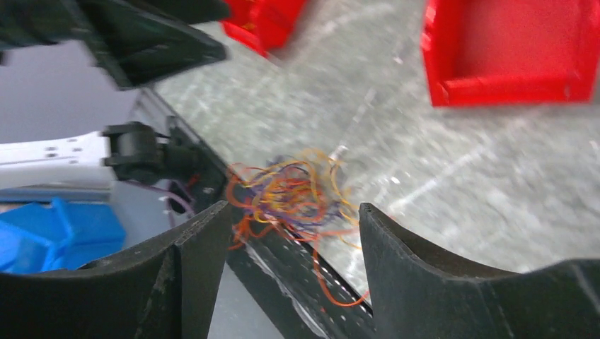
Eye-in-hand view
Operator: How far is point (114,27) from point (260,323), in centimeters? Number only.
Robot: 39.9
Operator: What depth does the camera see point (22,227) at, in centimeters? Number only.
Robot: 59.6
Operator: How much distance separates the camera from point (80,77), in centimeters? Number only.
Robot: 63.5
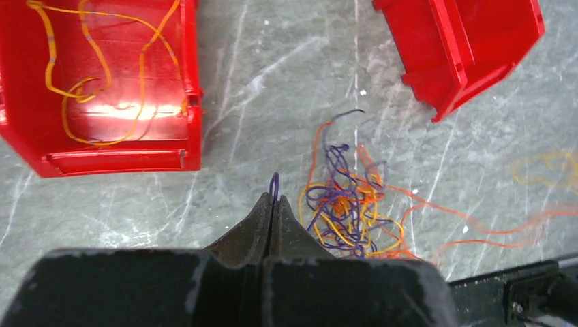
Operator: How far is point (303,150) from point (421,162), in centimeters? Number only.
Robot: 15.8
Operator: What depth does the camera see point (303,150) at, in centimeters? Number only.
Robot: 31.8
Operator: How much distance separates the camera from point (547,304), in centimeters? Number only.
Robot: 45.0
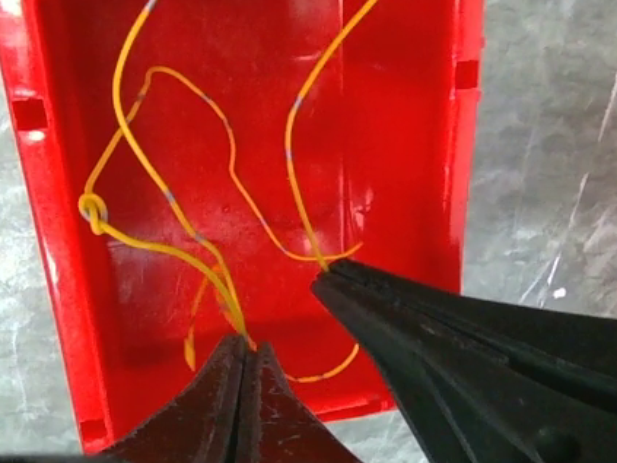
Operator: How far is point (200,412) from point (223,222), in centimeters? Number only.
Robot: 15.3
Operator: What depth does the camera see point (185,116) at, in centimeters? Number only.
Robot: 22.6
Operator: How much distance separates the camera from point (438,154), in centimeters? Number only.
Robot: 18.5
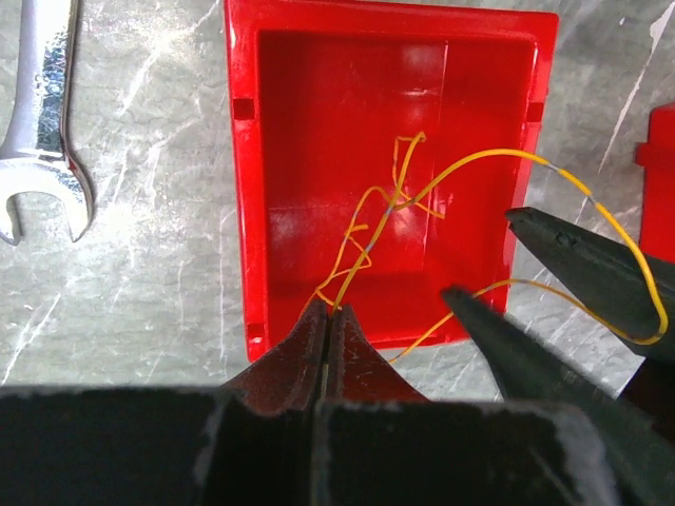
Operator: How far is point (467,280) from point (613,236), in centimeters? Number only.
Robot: 14.5
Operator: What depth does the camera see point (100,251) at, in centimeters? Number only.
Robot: 24.4
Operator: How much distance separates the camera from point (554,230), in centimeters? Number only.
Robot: 13.4
